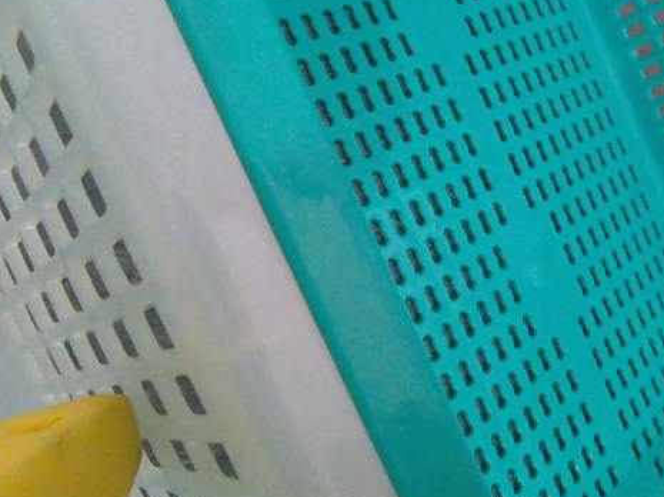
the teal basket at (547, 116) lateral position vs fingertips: Right: 0.05 m.
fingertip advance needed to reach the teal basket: 0.17 m.
